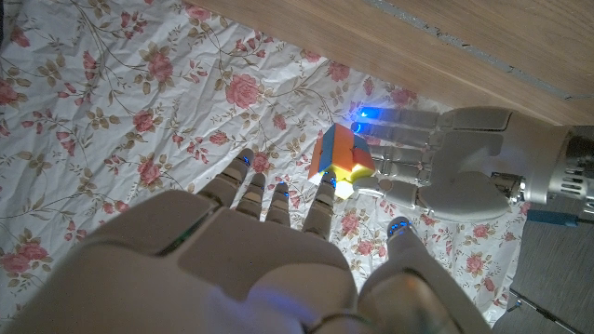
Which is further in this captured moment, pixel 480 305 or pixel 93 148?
pixel 480 305

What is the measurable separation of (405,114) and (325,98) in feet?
1.161

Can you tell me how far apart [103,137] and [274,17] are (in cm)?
47.8

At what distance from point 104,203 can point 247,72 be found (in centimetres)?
47.6

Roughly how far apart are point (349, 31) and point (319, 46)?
117 mm

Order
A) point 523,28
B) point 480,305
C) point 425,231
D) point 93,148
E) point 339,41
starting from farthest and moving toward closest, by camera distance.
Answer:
point 480,305
point 425,231
point 93,148
point 339,41
point 523,28

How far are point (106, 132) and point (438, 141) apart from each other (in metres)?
0.678

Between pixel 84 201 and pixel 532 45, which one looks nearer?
pixel 532 45

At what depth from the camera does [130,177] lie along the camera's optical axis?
1.762 feet

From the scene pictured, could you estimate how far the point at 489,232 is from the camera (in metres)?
0.745

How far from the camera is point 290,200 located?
0.614m

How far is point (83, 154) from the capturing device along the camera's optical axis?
513 millimetres

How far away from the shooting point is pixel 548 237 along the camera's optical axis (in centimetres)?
133.2

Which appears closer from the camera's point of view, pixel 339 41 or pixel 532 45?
pixel 532 45

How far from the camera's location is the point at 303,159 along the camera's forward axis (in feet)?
1.958

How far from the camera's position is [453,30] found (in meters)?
0.331

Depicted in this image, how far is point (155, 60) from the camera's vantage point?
0.507 metres

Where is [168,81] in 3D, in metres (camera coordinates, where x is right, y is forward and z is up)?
(-0.308, 0.515, 0.190)

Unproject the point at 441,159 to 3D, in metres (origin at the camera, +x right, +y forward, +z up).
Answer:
(0.153, 0.217, 0.007)

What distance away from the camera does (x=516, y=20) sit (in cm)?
27.9

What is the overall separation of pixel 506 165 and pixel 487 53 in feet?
0.949

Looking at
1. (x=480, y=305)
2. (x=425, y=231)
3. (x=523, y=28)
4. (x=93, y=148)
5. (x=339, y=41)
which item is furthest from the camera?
(x=480, y=305)

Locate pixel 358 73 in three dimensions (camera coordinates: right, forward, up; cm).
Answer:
(17.7, 59.8, 24.4)
